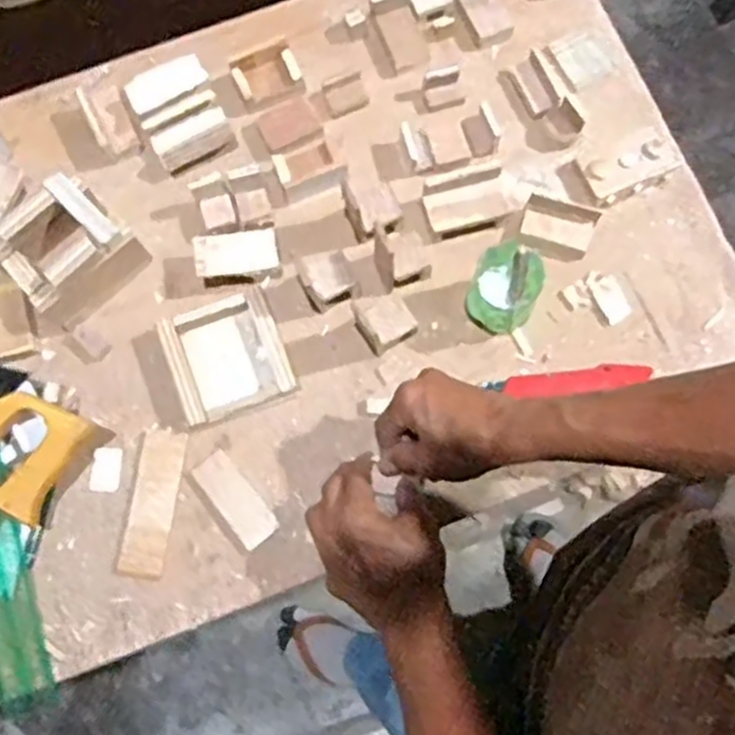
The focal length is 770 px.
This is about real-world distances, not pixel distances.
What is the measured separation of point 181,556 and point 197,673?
810 millimetres

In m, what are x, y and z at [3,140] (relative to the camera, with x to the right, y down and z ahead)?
(-0.341, -0.212, 0.718)

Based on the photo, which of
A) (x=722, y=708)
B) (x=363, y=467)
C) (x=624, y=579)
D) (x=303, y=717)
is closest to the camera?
(x=722, y=708)

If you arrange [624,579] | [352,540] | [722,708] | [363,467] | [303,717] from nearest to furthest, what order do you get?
[722,708] → [624,579] → [352,540] → [363,467] → [303,717]

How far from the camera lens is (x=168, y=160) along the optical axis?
712 millimetres

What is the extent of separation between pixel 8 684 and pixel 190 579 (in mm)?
160

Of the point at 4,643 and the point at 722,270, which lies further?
the point at 722,270

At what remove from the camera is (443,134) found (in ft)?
2.403

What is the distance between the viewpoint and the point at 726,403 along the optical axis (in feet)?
1.414

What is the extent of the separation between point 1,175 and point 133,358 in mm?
211

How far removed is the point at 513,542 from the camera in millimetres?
1412

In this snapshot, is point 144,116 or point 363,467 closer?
point 363,467

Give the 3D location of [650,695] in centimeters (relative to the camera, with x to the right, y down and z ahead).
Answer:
(12.8, 14.8, 34.6)

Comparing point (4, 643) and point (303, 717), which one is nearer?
point (4, 643)

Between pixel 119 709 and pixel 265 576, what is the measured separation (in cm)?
87.9

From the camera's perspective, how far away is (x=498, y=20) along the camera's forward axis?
74.8 centimetres

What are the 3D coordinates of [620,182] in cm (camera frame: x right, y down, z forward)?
(23.0, -16.8, 69.7)

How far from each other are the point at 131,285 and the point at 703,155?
1474mm

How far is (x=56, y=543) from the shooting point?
0.635 metres

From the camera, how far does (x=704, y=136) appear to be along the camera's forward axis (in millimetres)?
1755

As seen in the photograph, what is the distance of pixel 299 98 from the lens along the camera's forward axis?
2.410ft

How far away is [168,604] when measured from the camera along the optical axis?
24.62 inches

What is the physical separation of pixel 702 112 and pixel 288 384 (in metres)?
1.526
